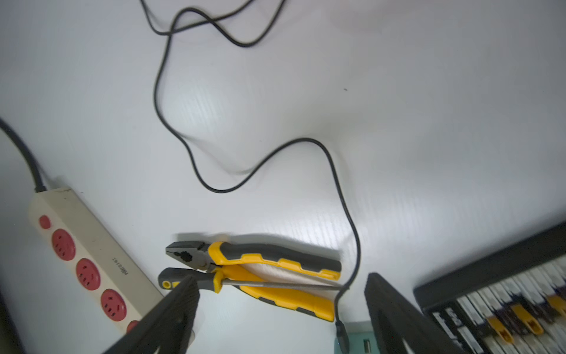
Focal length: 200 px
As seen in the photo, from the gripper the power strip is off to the left.
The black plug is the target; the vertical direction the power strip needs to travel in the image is down.
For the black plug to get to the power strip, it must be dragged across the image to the left.
